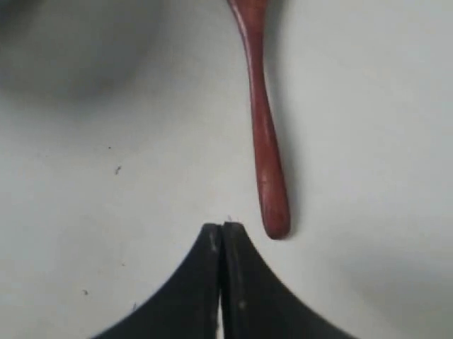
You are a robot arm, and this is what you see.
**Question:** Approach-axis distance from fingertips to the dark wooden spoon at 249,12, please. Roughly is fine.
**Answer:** approx. 7 centimeters

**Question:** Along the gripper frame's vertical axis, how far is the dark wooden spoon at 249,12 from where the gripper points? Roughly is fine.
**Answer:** 8 centimeters up

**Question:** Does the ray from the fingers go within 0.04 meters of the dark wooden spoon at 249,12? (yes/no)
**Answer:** no

